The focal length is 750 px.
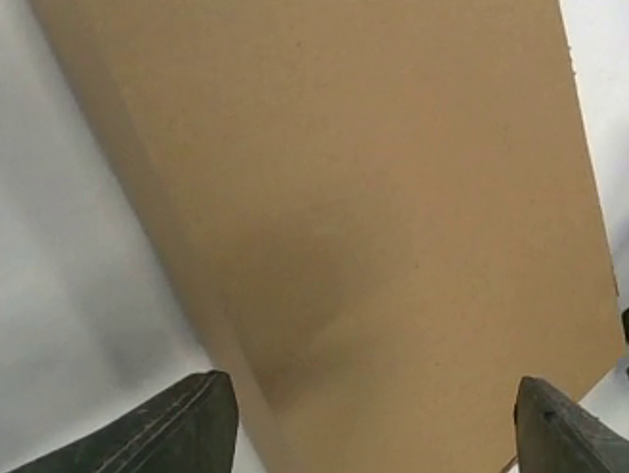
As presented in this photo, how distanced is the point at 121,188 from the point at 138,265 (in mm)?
19

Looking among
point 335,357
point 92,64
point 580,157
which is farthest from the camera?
point 580,157

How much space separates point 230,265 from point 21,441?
2.49 inches

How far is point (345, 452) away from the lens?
0.621 ft

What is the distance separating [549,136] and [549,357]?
0.229 ft

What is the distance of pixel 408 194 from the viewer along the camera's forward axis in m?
0.192

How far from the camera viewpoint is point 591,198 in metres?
0.238

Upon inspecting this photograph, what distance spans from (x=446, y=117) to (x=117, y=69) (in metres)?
0.086

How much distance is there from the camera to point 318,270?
0.587 ft

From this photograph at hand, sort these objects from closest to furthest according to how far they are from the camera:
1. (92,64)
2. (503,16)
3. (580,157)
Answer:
(92,64) → (503,16) → (580,157)

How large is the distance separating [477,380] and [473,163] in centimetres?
6.3

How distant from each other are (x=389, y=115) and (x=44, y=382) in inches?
4.02

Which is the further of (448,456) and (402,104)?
(448,456)

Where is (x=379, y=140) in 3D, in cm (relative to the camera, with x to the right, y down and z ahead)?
(1.6, -2.3, 18.5)

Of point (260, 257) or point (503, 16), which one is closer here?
point (260, 257)

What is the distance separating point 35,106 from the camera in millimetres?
171

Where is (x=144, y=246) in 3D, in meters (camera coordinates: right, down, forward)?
(-0.041, 0.003, 0.187)

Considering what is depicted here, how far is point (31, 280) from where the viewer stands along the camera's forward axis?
6.80 inches

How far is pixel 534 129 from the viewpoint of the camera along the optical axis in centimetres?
21.8

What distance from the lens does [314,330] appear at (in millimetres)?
180

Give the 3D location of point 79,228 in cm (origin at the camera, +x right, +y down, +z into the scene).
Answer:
(-5.3, -0.1, 17.8)

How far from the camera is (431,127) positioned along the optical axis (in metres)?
0.194

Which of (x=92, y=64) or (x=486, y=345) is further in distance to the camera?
(x=486, y=345)
